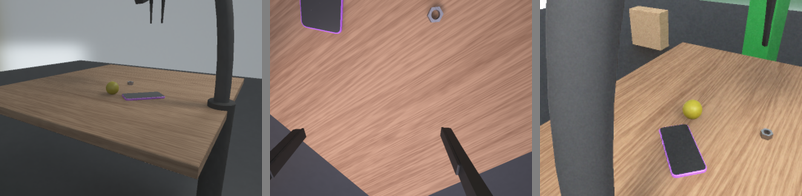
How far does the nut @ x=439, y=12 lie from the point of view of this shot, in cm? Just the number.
30.2
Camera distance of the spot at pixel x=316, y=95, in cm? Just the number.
38.0
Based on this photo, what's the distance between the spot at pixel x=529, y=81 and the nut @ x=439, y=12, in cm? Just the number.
27.6
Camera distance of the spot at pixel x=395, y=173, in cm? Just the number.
50.6
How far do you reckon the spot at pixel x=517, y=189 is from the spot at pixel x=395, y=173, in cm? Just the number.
175.2
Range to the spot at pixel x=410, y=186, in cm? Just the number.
53.8
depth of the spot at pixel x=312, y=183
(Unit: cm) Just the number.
145.0
